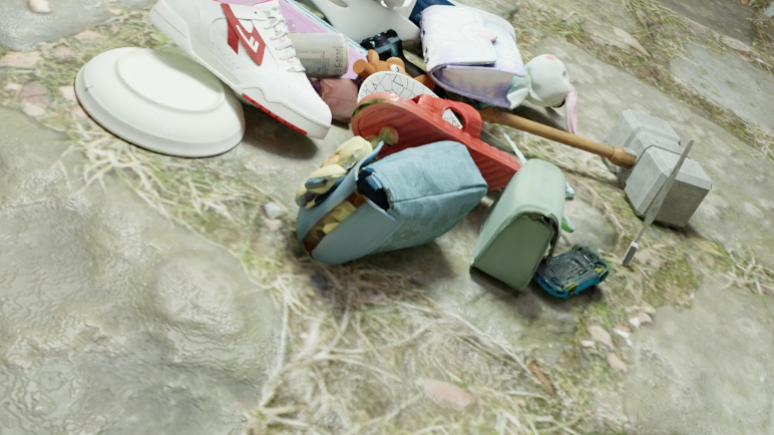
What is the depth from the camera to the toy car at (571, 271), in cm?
100.1
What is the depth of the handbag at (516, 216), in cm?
97.6
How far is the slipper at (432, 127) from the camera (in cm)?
100.2
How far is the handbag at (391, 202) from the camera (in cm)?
89.9
